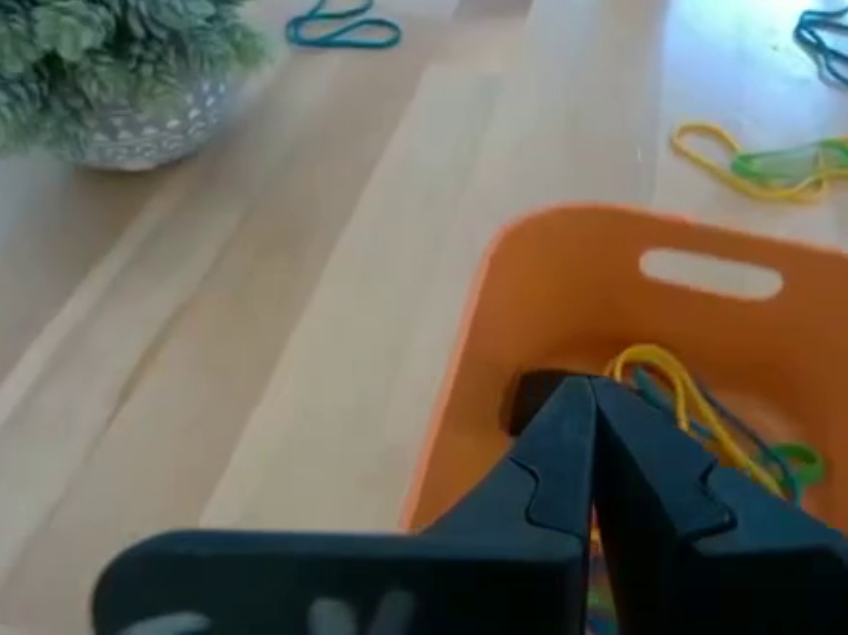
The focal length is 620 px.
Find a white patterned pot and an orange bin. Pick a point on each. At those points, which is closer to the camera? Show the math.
White patterned pot: at (145, 140), depth ≈ 27.2 cm
Orange bin: at (831, 357), depth ≈ 21.2 cm
Compare the depths: 21.2 < 27.2
Answer: orange bin
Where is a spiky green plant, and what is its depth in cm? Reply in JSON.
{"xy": [52, 35], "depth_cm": 20.0}
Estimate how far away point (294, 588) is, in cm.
3.6
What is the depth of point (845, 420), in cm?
21.2
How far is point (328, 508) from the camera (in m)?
0.209
